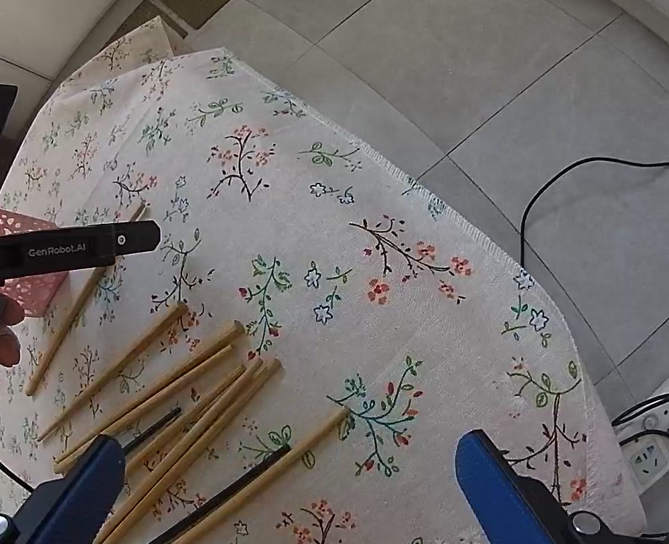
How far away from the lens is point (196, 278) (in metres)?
0.236

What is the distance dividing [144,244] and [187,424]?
10.9cm

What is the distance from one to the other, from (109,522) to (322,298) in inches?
9.30

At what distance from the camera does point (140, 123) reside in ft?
0.982

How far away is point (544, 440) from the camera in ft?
0.466

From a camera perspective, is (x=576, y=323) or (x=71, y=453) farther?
(x=576, y=323)

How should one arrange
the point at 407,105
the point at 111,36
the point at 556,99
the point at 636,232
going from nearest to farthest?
the point at 636,232 → the point at 556,99 → the point at 407,105 → the point at 111,36

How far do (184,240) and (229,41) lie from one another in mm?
611

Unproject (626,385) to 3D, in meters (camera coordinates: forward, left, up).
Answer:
(0.331, -0.301, -0.102)

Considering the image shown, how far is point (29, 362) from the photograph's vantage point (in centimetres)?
32.4

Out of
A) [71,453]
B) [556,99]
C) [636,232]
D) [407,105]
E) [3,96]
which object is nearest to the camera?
[3,96]

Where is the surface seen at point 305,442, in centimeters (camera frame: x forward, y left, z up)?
(18.3, 1.3, -8.0)

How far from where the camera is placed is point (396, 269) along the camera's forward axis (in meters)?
0.185

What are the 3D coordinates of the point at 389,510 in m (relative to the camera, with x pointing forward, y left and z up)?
(0.161, -0.027, -0.105)

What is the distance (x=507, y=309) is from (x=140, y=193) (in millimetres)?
255

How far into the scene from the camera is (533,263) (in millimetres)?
401

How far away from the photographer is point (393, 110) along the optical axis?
0.504 meters

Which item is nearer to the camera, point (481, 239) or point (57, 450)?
point (481, 239)

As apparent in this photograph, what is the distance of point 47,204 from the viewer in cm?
35.5

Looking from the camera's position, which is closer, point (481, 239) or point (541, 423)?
point (541, 423)

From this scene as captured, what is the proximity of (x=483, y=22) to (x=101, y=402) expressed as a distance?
62.4 centimetres

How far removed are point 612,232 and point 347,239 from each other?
338 millimetres

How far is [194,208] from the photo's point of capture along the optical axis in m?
0.249
